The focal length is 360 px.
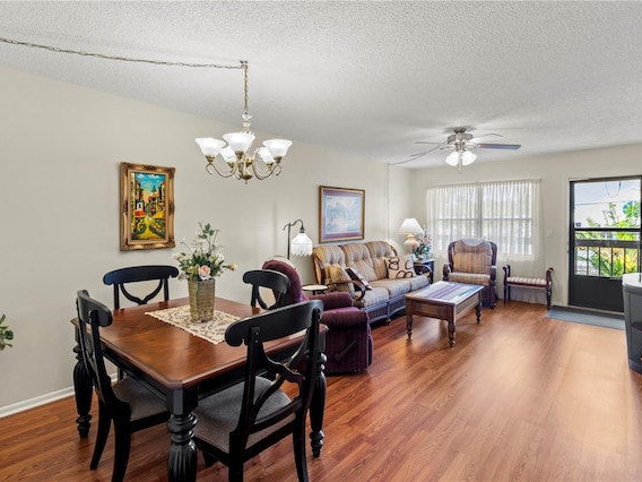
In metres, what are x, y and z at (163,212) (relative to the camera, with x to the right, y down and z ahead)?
(-1.51, -0.28, 3.38)

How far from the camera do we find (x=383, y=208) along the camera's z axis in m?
6.67

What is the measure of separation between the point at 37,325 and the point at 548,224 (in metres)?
6.80

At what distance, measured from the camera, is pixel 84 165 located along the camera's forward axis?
2883 millimetres

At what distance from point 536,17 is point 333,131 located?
8.54ft

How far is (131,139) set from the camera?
10.4 feet

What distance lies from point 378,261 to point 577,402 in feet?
10.8

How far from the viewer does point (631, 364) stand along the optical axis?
3.44 m

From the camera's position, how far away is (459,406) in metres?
2.76

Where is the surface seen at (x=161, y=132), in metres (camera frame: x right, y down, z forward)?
(-1.53, -1.03, 3.37)

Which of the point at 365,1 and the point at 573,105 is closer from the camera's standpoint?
the point at 365,1

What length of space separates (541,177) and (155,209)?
5.86m

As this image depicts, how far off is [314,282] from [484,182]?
3.70 metres

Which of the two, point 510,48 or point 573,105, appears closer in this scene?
point 510,48

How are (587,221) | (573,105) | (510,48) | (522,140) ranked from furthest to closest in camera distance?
(587,221) > (522,140) > (573,105) > (510,48)

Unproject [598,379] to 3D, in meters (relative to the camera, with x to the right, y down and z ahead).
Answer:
(2.45, 1.22, 3.22)

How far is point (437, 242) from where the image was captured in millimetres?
7118

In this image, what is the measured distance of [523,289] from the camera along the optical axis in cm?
621

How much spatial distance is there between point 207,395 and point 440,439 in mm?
1601

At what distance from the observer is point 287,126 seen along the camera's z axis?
4050mm

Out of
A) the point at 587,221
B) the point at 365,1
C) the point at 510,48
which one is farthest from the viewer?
the point at 587,221

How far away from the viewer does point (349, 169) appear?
19.1 ft

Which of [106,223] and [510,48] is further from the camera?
[106,223]
